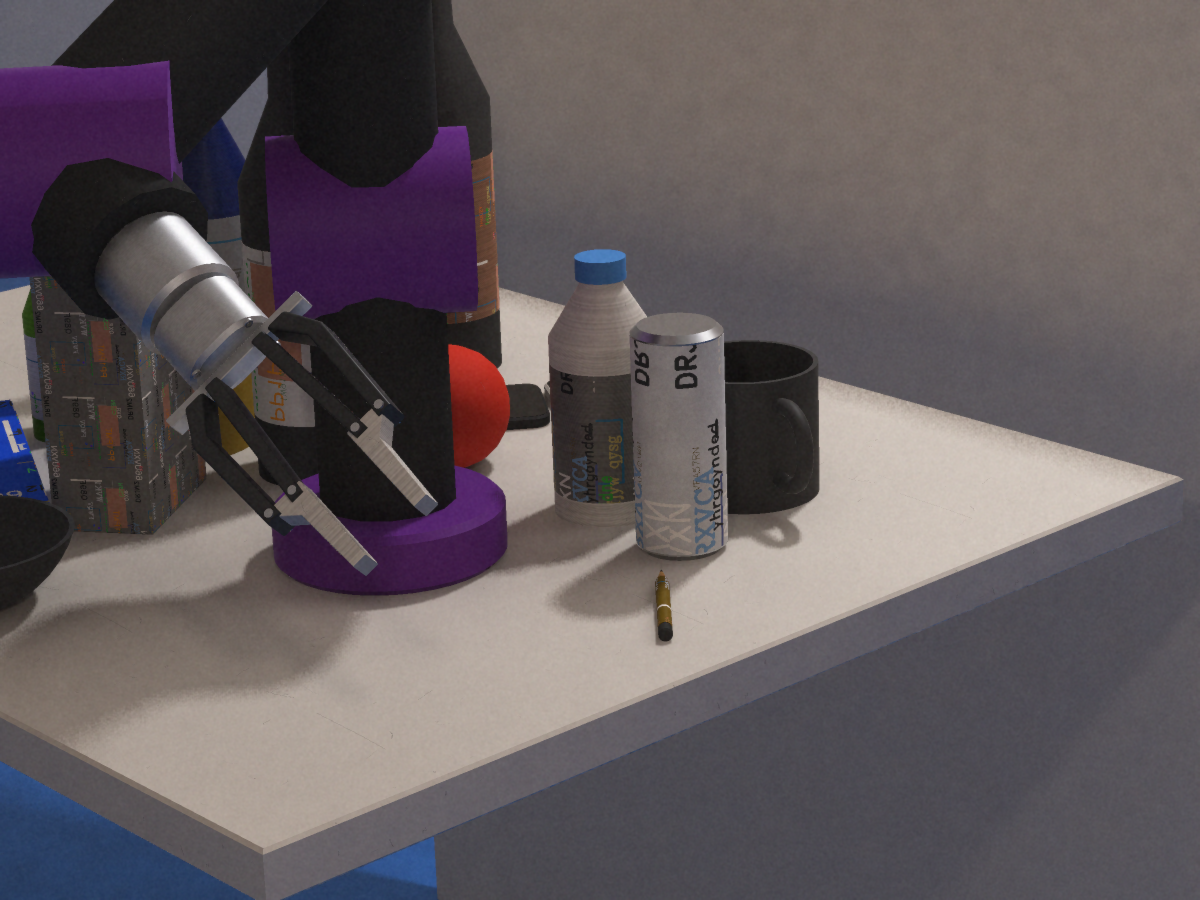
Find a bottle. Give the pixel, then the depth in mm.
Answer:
[594,395], 1758 mm

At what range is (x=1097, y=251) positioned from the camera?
2018 millimetres

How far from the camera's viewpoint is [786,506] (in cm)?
180.2

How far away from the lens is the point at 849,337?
221.1 cm

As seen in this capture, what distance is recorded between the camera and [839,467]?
6.136 ft

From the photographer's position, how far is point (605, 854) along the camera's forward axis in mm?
2583

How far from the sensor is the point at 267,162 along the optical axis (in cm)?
164.8

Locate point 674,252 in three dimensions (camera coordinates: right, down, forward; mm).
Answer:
(57, -152, 2329)

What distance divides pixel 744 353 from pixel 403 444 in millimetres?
260

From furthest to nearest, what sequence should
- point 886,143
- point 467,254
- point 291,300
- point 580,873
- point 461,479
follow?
point 580,873, point 886,143, point 461,479, point 467,254, point 291,300

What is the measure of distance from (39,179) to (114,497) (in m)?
0.377

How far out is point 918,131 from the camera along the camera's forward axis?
2.110m

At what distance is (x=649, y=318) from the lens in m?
1.719

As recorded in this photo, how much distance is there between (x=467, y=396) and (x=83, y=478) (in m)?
0.236

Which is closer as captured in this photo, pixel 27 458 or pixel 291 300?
pixel 291 300

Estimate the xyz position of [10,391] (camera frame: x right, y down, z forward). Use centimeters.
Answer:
(-40.3, -4.0, 207.4)

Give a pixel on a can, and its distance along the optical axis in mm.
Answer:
(679, 435), 1700 mm

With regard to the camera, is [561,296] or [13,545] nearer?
[13,545]

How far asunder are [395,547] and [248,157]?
29.0cm
